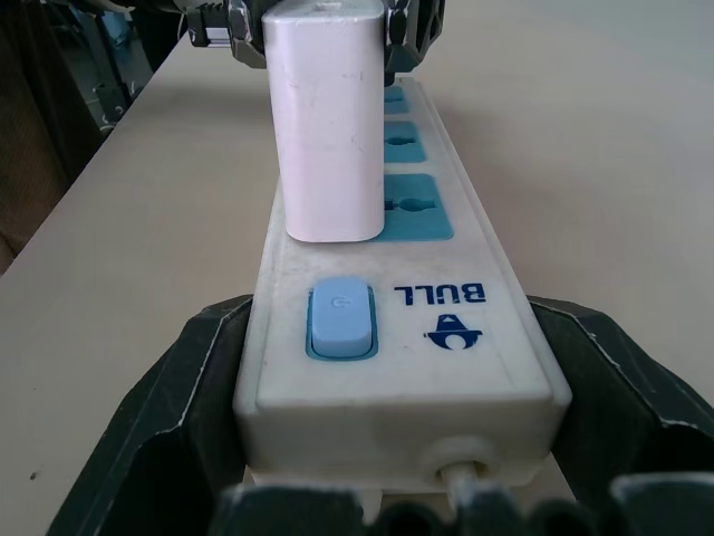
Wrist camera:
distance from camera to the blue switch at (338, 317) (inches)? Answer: About 3.1 inches
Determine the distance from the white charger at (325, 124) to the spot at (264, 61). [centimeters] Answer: About 2.0 centimeters
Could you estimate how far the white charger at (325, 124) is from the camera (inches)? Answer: About 3.4 inches
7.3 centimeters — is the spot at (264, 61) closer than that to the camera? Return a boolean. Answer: False
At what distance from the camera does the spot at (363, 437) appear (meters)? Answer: About 0.072 meters
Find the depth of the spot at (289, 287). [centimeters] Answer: About 9.1 centimeters
